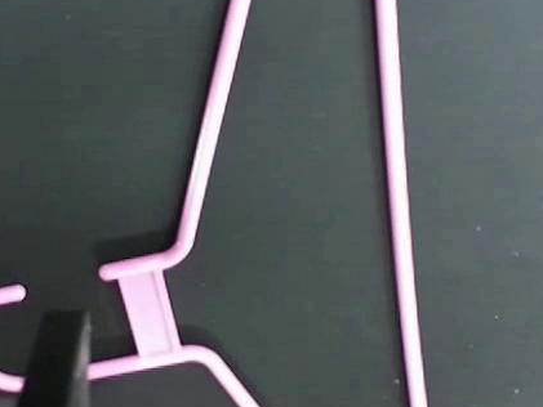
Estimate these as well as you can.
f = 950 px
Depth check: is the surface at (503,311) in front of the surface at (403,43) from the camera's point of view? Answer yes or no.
No
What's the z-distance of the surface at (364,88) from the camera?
372 mm
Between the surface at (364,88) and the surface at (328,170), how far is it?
36 mm
